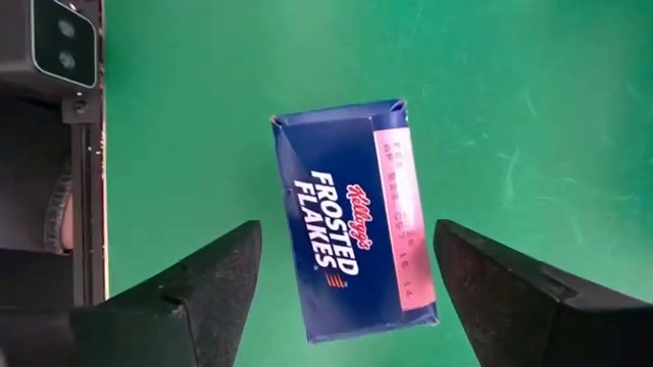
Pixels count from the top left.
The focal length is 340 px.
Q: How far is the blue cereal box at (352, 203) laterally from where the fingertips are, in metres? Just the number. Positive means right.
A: -0.003
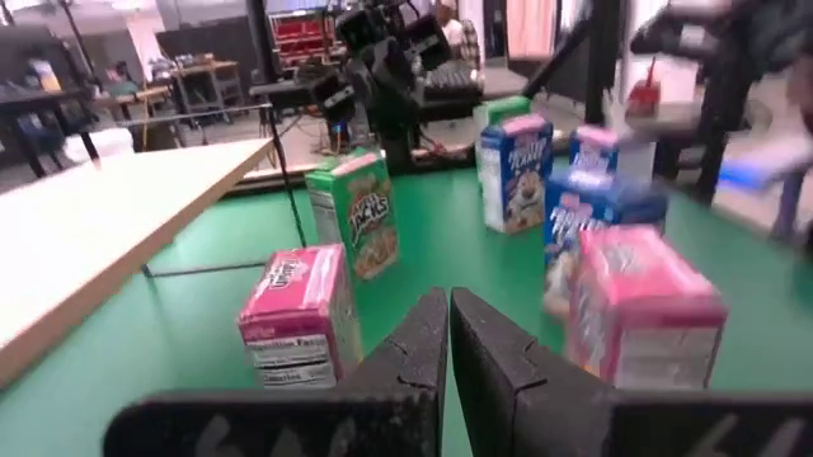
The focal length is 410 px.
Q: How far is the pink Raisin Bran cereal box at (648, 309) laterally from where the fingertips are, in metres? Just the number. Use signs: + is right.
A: +0.084
